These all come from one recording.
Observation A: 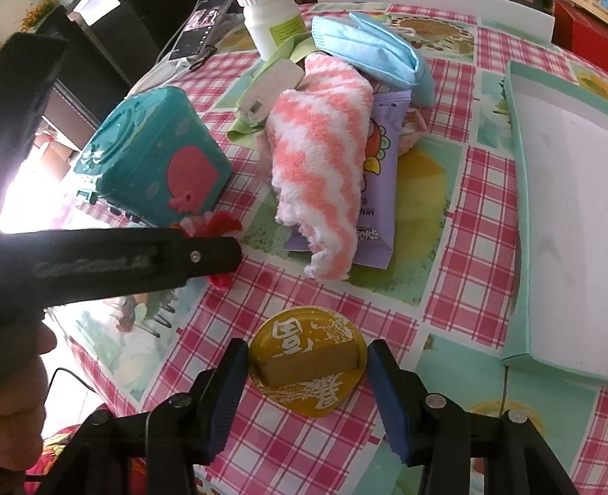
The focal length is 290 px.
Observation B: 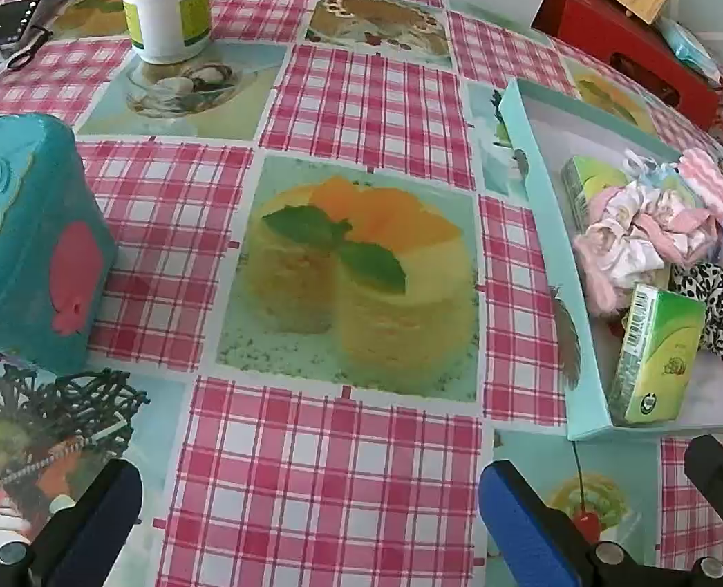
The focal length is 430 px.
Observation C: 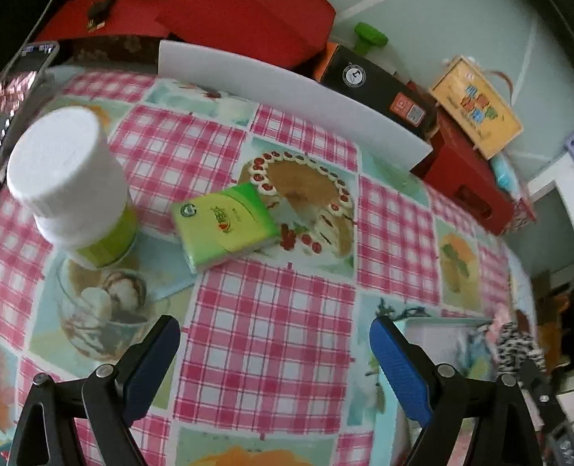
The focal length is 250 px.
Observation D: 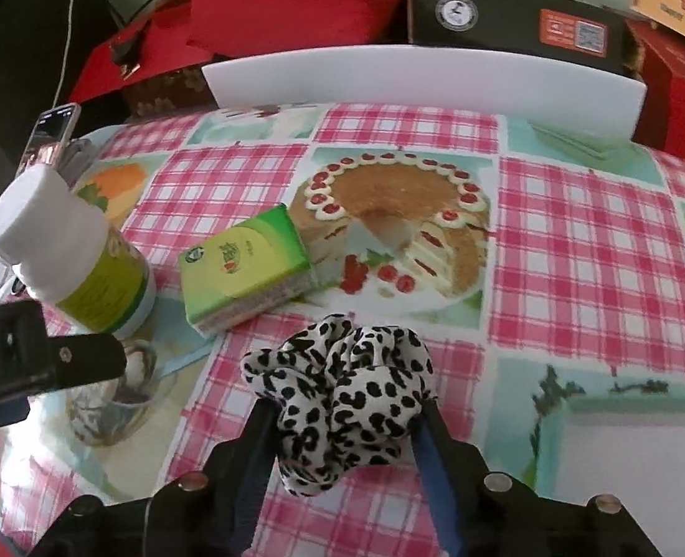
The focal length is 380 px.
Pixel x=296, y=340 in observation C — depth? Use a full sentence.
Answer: The depth at pixel x=296, y=340 in observation C is 173 millimeters.
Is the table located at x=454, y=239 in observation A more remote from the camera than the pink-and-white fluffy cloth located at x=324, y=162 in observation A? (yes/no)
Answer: yes
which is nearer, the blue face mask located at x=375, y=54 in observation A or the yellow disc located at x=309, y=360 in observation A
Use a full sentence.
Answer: Depth-wise, of the blue face mask located at x=375, y=54 in observation A and the yellow disc located at x=309, y=360 in observation A, the nearer is the yellow disc.
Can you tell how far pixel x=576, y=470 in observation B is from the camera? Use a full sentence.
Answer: In camera coordinates, pixel x=576, y=470 in observation B has a depth of 174 millimeters.
